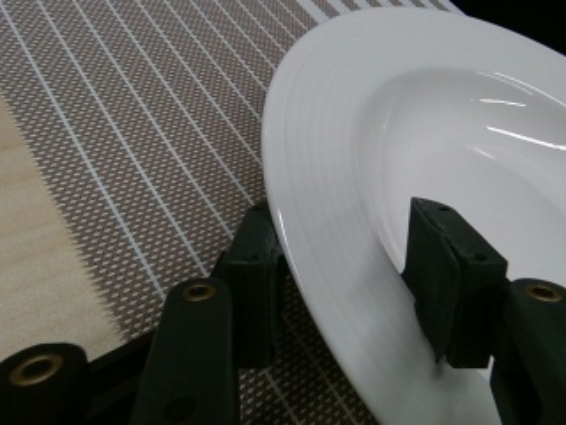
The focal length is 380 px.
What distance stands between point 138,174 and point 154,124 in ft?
0.076

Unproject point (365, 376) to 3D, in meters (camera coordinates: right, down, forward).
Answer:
(0.016, 0.031, 0.072)

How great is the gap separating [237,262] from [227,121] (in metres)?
0.088

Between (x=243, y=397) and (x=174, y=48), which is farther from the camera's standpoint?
(x=174, y=48)

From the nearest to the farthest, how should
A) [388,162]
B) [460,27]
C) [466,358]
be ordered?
[466,358]
[388,162]
[460,27]

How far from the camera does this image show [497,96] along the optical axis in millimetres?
174

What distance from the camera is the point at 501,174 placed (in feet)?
0.555

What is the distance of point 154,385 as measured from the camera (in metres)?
0.052

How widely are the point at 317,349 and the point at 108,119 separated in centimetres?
10.3

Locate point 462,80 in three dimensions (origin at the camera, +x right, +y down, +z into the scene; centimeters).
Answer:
(8.2, -6.1, 16.9)

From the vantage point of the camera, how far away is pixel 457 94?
0.559ft

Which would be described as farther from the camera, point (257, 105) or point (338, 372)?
point (257, 105)

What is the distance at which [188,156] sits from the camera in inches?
5.30

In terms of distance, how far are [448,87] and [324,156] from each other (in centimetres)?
10.3

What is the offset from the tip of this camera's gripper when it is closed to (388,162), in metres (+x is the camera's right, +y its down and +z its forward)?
(0.022, -0.027, 0.039)

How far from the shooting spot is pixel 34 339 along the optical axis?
95 mm

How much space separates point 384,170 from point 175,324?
0.106 m

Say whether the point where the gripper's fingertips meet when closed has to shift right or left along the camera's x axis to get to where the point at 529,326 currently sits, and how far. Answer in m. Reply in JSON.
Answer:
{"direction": "right", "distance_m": 0.019}

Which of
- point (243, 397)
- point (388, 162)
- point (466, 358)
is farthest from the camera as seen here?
point (388, 162)

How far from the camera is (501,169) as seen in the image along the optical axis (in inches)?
6.72

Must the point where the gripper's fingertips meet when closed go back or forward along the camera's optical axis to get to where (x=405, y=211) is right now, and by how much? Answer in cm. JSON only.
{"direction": "forward", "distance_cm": 2.9}

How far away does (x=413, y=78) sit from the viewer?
15.7 cm

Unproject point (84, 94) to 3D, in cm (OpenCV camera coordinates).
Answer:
(-6.9, -4.1, 14.0)

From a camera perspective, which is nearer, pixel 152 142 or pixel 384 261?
pixel 384 261

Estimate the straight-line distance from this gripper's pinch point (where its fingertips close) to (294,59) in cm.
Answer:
5.7

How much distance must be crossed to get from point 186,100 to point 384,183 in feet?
0.269

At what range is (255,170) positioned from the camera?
0.139 m
